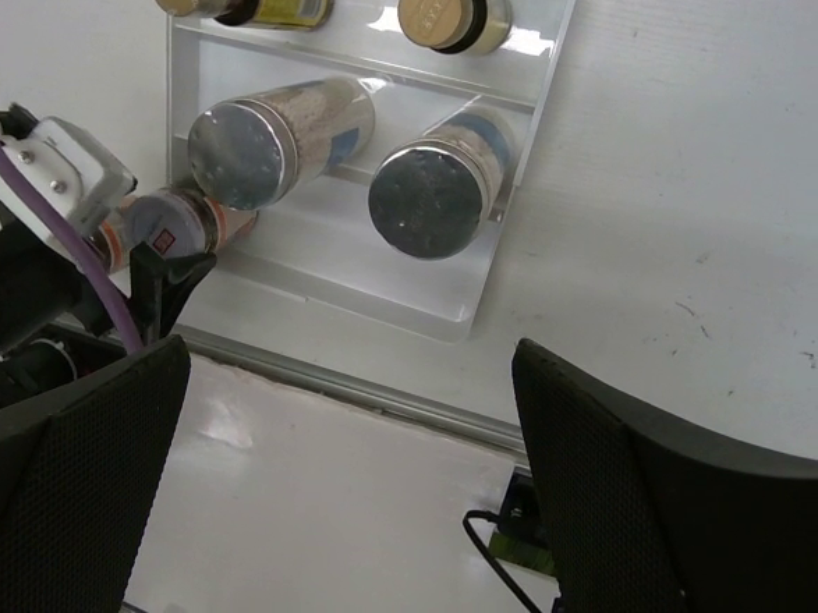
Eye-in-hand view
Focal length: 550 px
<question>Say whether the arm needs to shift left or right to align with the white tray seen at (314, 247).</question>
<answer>Left</answer>
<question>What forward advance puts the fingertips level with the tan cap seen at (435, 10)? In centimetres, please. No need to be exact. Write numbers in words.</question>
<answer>Fifteen centimetres</answer>
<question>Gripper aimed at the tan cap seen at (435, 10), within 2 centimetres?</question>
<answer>No</answer>
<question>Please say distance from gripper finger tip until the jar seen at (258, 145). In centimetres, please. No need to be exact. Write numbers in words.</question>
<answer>Sixteen centimetres</answer>
